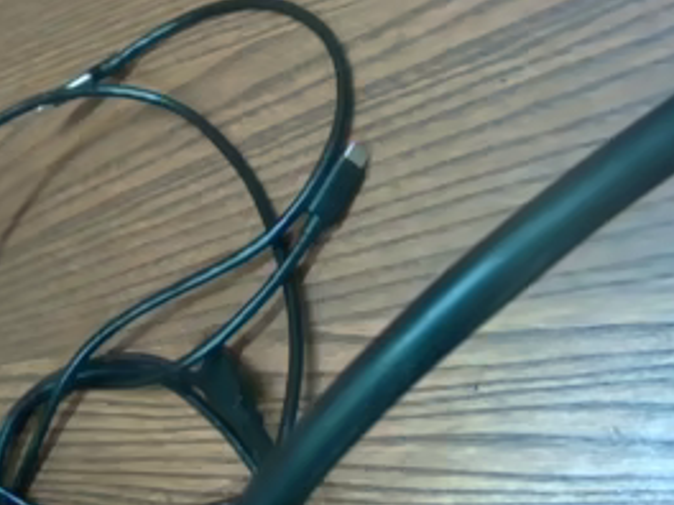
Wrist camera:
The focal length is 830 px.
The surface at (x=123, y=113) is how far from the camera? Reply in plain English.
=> Roughly 353mm.
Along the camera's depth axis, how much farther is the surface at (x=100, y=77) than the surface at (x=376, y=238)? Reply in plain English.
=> Just about 79mm.
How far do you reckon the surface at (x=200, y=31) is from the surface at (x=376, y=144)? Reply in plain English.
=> It's about 103mm.
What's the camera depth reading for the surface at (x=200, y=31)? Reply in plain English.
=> Estimated at 346mm.
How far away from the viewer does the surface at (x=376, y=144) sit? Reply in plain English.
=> Estimated at 295mm.
